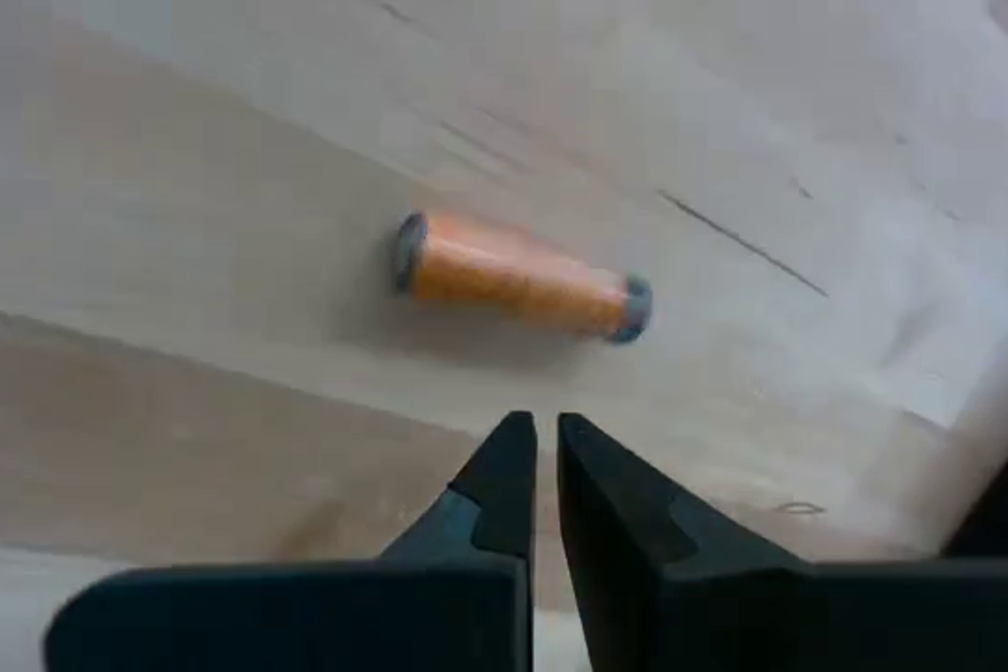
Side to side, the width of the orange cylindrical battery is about 0.6 inches.
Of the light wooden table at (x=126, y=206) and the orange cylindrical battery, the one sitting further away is the orange cylindrical battery.
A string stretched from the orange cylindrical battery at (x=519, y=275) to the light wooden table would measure 2.7 inches.
